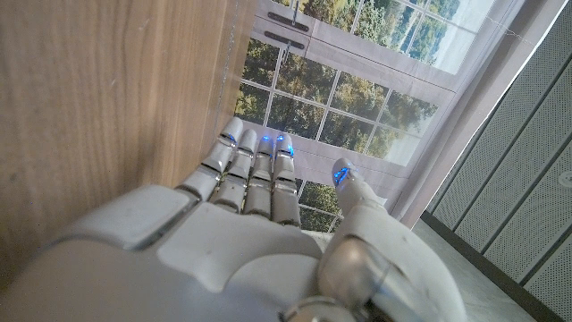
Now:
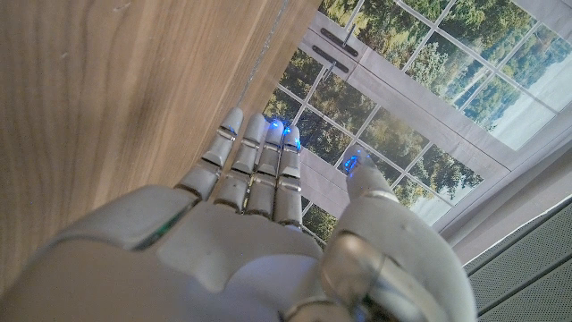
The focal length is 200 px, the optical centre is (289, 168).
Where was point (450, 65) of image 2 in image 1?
[389, 16]
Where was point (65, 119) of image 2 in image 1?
[117, 149]
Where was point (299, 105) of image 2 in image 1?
[268, 93]
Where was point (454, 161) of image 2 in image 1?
[412, 99]
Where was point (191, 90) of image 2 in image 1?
[189, 99]
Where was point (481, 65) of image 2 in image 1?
[412, 10]
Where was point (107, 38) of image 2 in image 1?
[137, 58]
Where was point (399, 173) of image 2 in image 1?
[372, 126]
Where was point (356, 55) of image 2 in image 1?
[307, 29]
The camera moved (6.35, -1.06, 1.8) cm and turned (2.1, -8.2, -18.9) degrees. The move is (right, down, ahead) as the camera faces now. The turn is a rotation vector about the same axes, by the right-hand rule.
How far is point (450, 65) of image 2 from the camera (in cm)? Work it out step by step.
Same point in image 1: (389, 16)
Lens distortion: small, but non-square pixels can throw off triangulation
Depth by eye ≈ 53.8 cm
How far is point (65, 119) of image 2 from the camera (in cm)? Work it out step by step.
Same point in image 1: (117, 149)
Lens distortion: small
With the camera's turn undone = (117, 149) rotated by (-2.1, 8.2, 18.9) degrees = (174, 113)
Disparity in x = 174 - 65 = 109 px
Pixels from centre = 174 - 289 = -115 px
Depth = (focal length * move right - pixels from centre * move ahead) / disparity = (200 * 6.35 - (-115) * 1.8) / 109 = (1270 - (-207)) / 109 = 1477 / 109 = 13.6 cm
